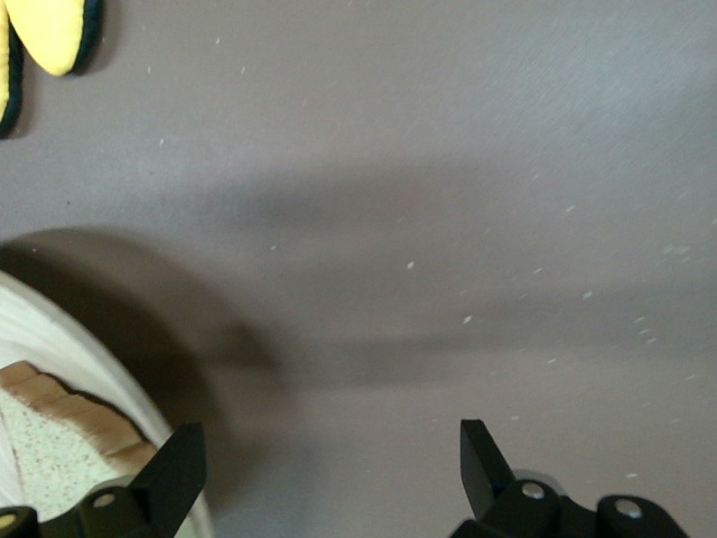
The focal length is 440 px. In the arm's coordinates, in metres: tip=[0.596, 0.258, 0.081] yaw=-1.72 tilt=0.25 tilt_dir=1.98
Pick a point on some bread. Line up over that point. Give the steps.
Bread: at (73, 443)
Going straight down, the gripper lands at: (372, 340)
Error right in the picture ~ -0.127 m
Error up in the picture ~ -0.027 m
Picture right, in the arm's axes = (cos(yaw), sin(yaw)) = (cos(-1.72), sin(-1.72)) = (-0.149, -0.989)
Picture up, in the arm's axes = (-sin(yaw), cos(yaw)) = (0.989, -0.149)
Move = error right * picture right + error up * picture up = -0.127 * (-0.149, -0.989) + (-0.027) * (0.989, -0.149) = (-0.008, 0.130) m
New position = tip + move = (0.596, 0.258) + (-0.008, 0.130) = (0.588, 0.388) m
Length of the move = sqrt((-0.008)**2 + 0.130**2) = 0.130 m
Lined up before the move (within 0.02 m)? 0.130 >= 0.02, so no
